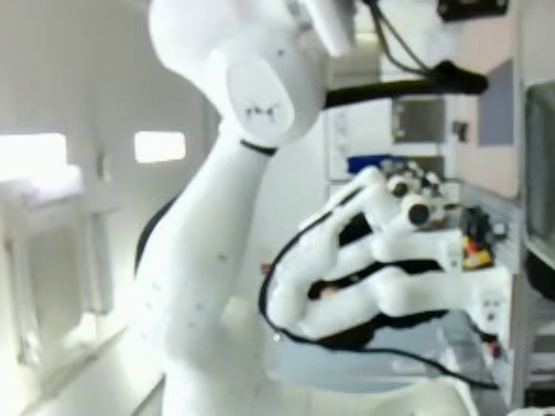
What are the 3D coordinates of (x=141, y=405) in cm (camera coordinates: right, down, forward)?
(-87.5, 122.5, 416.1)

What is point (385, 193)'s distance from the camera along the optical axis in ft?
6.630

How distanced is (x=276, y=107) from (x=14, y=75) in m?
2.586

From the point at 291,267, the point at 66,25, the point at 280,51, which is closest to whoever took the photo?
the point at 280,51

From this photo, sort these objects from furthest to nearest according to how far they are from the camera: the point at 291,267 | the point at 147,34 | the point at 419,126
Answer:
the point at 419,126 → the point at 147,34 → the point at 291,267

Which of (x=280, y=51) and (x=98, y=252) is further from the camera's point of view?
(x=98, y=252)

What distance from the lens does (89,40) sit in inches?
144.76

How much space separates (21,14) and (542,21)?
89.88 inches

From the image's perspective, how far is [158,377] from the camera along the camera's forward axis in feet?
14.619

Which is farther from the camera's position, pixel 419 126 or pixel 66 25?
pixel 419 126

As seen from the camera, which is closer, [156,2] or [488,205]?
[156,2]

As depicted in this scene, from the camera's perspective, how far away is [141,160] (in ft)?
14.702

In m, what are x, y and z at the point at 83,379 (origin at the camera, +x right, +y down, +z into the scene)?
(-0.980, 0.828, 3.263)

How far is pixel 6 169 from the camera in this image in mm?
2764

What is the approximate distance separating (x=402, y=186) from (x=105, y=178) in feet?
7.504

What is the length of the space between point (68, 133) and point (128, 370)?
1.434 metres

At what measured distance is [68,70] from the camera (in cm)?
339.6

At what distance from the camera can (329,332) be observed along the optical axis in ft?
6.587

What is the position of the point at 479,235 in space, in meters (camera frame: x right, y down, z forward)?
(0.683, 0.084, 2.272)

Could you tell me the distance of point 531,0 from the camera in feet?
5.273

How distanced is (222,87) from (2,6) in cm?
254.1

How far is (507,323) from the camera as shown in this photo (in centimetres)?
187.7

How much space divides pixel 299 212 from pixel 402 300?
14.844ft
